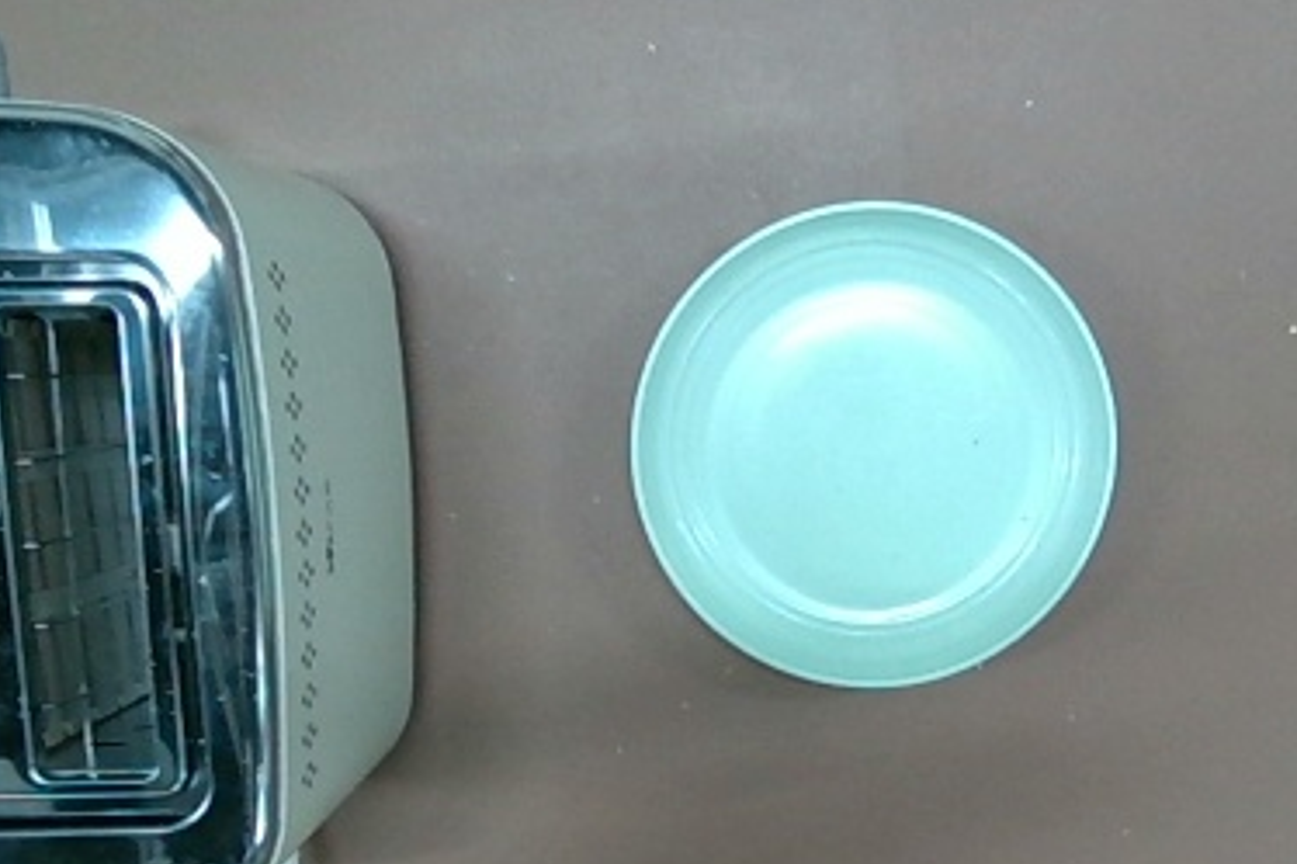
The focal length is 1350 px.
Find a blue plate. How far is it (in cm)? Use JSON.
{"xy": [875, 425], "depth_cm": 56.7}
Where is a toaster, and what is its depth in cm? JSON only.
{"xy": [150, 320], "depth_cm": 37.8}
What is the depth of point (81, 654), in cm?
40.4
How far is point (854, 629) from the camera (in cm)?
57.4
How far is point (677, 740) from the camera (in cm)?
58.9
